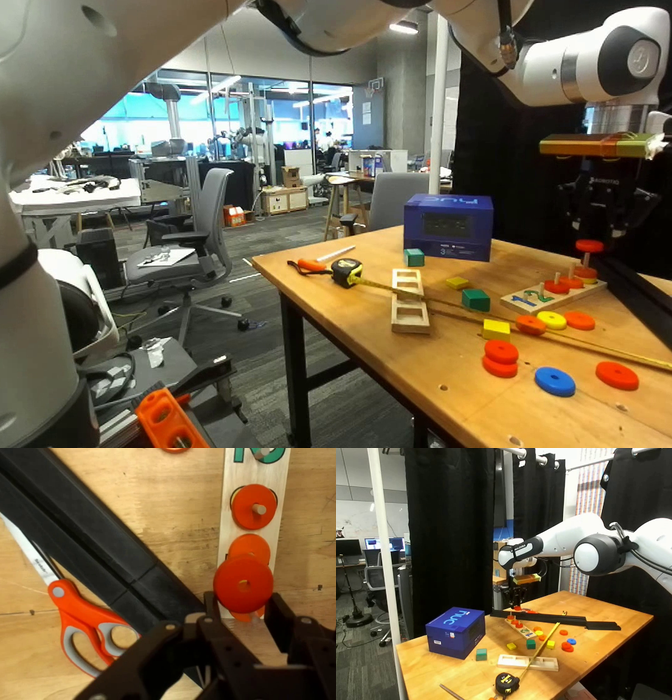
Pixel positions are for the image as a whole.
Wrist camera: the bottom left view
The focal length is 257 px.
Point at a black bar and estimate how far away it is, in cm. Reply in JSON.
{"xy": [111, 556], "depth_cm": 22.6}
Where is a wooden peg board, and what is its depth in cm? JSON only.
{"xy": [228, 528], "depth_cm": 22.6}
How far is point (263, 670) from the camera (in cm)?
9.3
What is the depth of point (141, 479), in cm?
22.3
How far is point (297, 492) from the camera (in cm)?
23.1
